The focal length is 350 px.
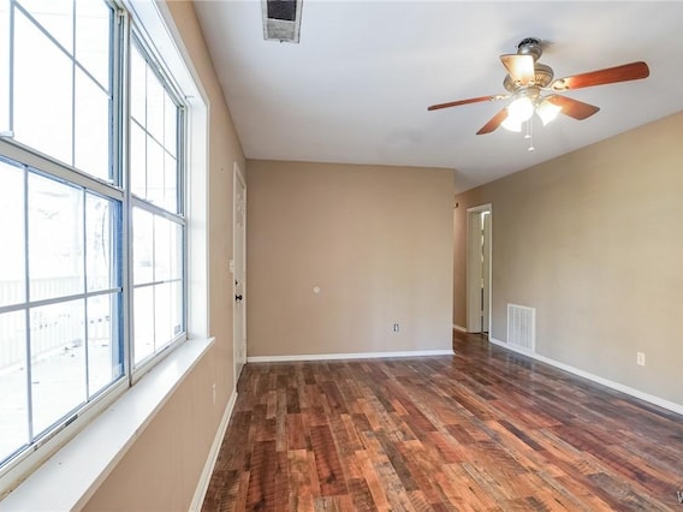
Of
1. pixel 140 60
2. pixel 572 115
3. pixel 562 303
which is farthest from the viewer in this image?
pixel 562 303

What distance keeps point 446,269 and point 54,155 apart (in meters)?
4.48

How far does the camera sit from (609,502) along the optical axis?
5.99ft

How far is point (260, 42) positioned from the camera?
2.01 meters

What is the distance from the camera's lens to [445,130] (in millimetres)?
3330

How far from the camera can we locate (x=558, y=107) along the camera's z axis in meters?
2.10

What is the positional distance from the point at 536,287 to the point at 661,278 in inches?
58.0

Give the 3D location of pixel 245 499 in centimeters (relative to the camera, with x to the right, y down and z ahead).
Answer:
(-50, 129, 188)

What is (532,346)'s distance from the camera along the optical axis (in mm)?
4527

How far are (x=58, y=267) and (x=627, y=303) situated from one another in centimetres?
426

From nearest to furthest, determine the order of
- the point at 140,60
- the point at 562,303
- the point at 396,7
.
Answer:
1. the point at 140,60
2. the point at 396,7
3. the point at 562,303

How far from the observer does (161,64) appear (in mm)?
1585

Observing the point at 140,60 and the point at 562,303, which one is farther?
the point at 562,303

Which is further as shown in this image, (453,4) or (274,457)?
(274,457)

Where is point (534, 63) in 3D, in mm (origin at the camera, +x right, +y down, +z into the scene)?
(1040, -1039, 1886)

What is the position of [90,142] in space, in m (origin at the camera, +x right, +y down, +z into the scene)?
(-0.73, -0.33, 1.05)

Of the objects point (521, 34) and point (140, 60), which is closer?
point (140, 60)

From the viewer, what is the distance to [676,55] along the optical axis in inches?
81.9

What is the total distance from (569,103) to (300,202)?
122 inches

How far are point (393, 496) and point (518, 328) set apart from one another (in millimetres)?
3599

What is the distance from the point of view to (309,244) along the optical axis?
4541 mm

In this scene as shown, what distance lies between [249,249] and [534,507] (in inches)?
143

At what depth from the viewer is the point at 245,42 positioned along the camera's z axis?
6.63 feet
